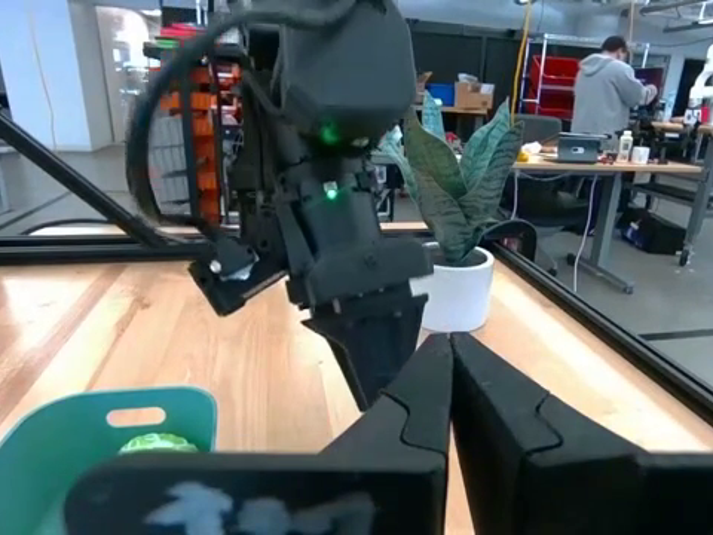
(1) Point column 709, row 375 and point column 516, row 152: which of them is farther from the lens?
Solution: Looks like point column 709, row 375.
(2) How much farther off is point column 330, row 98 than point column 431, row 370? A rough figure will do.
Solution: Point column 330, row 98 is farther by 127 mm.
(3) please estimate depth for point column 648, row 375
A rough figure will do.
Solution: Around 423 mm.
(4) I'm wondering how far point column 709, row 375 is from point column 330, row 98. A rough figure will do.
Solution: That's roughly 2215 mm.
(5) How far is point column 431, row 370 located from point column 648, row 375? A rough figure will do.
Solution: Approximately 437 mm.
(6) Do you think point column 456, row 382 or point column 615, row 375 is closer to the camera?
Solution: The nearer one is point column 456, row 382.
